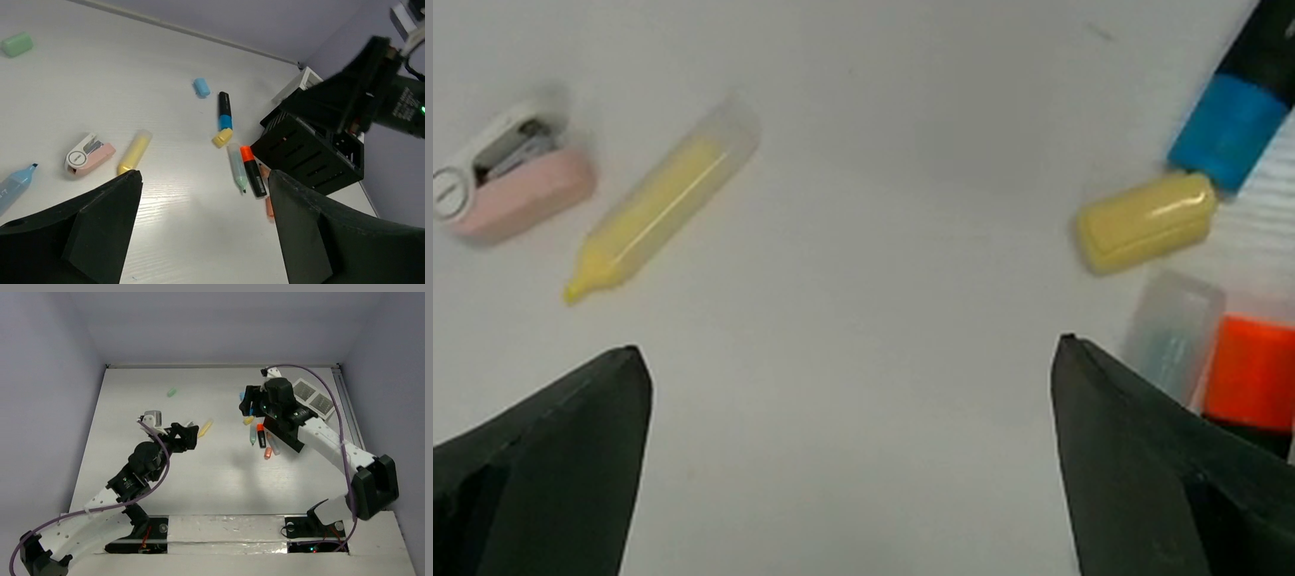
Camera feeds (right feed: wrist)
The real-world width of the yellow eraser at (1146,220) is close to 2.4 cm.
The span of the yellow eraser at (1146,220) along its longest direction is 4.8 cm.
